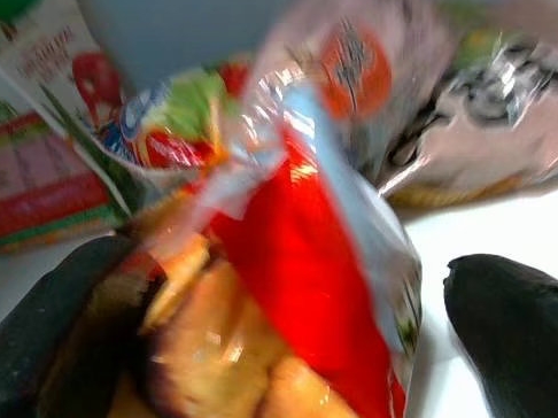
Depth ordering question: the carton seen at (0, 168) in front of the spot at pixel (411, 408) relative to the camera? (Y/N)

N.

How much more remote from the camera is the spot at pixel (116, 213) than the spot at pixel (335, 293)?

~8.8 centimetres.

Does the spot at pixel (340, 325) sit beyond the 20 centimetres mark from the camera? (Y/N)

N.

